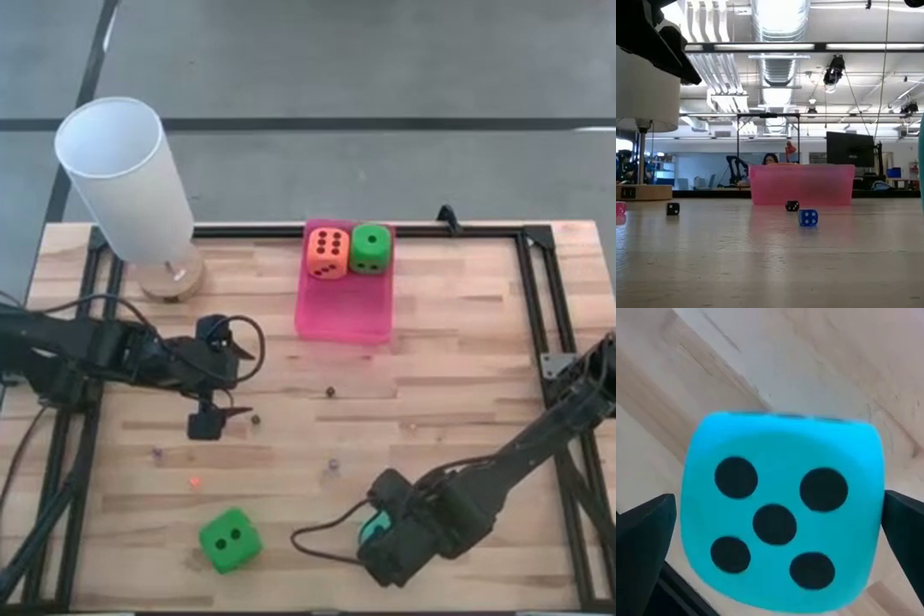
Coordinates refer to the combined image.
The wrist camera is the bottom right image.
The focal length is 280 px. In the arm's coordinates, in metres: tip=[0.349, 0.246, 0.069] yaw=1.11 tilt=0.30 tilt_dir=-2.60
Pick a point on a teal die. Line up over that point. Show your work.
Teal die: pixel (780, 509)
Where the gripper would land: (785, 508)
Error right in the image ≈ -0.001 m
Error up in the image ≈ 0.000 m
Image right, in the arm's axes = (cos(yaw), sin(yaw)) = (cos(1.11), sin(1.11)) = (0.445, 0.896)
Image up, in the arm's axes = (-sin(yaw), cos(yaw)) = (-0.896, 0.445)
Move = error right · image right + error up · image up = -0.001 · (0.445, 0.896) + 0.000 · (-0.896, 0.445) = (0.000, -0.001) m
Target = tip + move = (0.349, 0.246) + (0.000, -0.001) = (0.349, 0.245) m
Distance to move = √(0.000² + (-0.001)²) = 0.001 m
Lined up before moving (within 0.02 m)? 0.001 < 0.02, so yes
